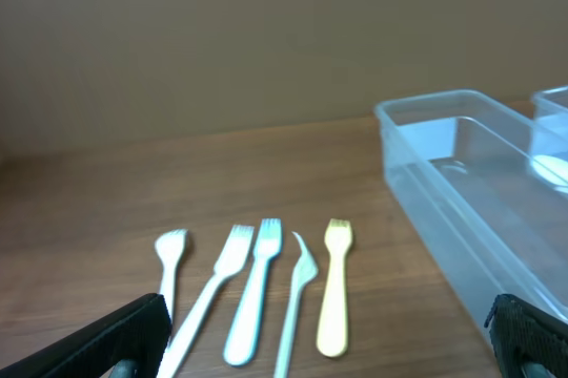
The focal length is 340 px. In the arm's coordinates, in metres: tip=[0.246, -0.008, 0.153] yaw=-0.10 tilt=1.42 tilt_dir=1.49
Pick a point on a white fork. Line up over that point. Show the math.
White fork: at (229, 264)
Where the gripper would land: below the picture
Gap right in the picture ≈ -0.114 m
Gap up in the picture ≈ 0.177 m
Picture right, in the arm's axes = (cos(yaw), sin(yaw)) = (cos(-0.10), sin(-0.10)) = (0.995, -0.100)
Picture up, in the arm's axes = (-sin(yaw), cos(yaw)) = (0.100, 0.995)
Move = gap right × picture right + gap up × picture up = -0.114 × (0.995, -0.100) + 0.177 × (0.100, 0.995) = (-0.096, 0.188) m
Goal = tip + move = (0.246, -0.008) + (-0.096, 0.188) = (0.150, 0.180) m
Length of the move = √((-0.096)² + 0.188²) = 0.211 m
Lined up before the move (within 0.02 m)? 0.211 ≥ 0.02, so no
